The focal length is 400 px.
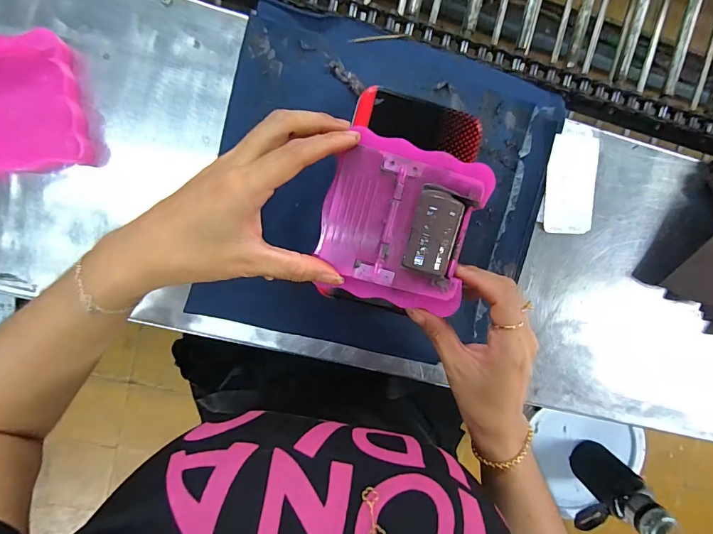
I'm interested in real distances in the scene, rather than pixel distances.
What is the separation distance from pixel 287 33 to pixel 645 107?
14.82 inches

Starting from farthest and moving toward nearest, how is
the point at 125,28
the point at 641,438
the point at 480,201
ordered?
the point at 641,438
the point at 125,28
the point at 480,201

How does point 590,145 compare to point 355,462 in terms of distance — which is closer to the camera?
point 355,462

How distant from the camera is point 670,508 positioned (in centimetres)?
130.5

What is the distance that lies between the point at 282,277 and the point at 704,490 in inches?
71.03

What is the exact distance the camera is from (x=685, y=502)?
4.323 ft

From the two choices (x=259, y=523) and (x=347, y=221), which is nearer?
(x=259, y=523)

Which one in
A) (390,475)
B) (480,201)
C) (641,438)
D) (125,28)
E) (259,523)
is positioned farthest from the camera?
(641,438)

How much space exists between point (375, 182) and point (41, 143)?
31.2 cm

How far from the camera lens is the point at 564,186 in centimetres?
39.2

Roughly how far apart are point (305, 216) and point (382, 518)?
18.1 cm

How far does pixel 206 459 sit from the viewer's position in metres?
0.23

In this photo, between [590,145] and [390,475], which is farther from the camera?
[590,145]

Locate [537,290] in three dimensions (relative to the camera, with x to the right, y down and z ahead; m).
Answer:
(0.193, 0.025, 0.412)

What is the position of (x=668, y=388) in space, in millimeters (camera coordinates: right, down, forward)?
(455, 177, 550)

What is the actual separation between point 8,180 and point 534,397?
1.790ft

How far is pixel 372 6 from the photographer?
0.39m

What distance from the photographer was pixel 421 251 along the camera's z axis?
0.27 metres

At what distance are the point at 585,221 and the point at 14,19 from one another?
0.55 m

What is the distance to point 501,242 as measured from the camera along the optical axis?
399 mm

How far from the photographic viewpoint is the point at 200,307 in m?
0.39

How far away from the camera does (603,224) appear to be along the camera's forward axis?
1.305 ft

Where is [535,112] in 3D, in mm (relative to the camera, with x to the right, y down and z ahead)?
(176, -151, 380)
